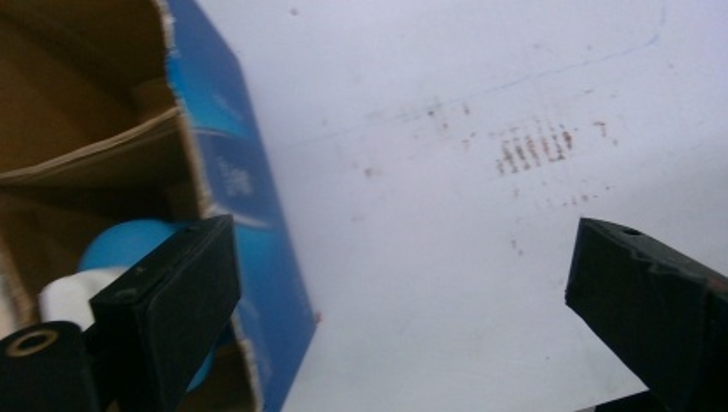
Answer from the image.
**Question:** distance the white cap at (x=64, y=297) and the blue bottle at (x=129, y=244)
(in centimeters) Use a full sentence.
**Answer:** In the real scene, the white cap at (x=64, y=297) and the blue bottle at (x=129, y=244) are separated by 4.4 centimeters, point to point.

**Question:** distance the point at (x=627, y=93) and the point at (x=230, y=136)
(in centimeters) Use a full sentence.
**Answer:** In the real scene, the point at (x=627, y=93) and the point at (x=230, y=136) are separated by 34.0 centimeters, point to point.

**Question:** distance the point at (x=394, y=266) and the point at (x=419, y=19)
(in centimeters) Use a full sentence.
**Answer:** In the real scene, the point at (x=394, y=266) and the point at (x=419, y=19) are separated by 22.0 centimeters, point to point.

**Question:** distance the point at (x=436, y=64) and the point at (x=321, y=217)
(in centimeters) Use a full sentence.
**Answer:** In the real scene, the point at (x=436, y=64) and the point at (x=321, y=217) are separated by 16.9 centimeters, point to point.

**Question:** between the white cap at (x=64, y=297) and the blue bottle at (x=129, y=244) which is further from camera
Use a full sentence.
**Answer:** Of the white cap at (x=64, y=297) and the blue bottle at (x=129, y=244), the camera is farther from the blue bottle.

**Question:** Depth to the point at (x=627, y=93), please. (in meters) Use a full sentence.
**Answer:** From the lens, the point at (x=627, y=93) is about 0.333 meters away.

